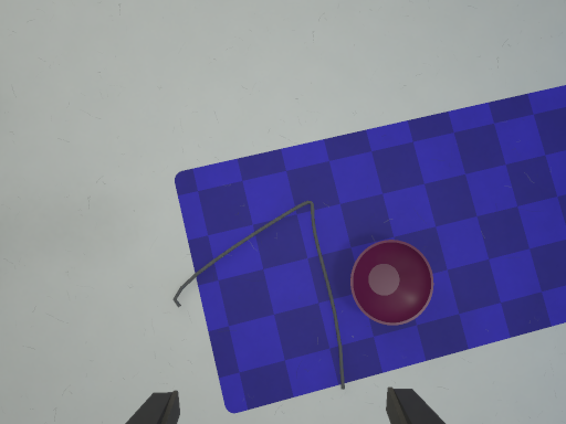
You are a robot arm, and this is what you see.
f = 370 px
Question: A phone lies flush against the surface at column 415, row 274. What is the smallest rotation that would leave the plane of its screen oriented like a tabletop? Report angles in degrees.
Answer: About 43°

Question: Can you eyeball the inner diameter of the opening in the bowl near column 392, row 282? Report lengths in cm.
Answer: About 9 cm

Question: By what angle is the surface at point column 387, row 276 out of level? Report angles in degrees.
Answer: About 0°

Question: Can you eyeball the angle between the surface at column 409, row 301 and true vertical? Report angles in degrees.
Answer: About 45°

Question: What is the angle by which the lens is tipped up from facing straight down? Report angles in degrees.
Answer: About 5°

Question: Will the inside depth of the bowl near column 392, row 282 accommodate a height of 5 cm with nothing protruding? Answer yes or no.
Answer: No

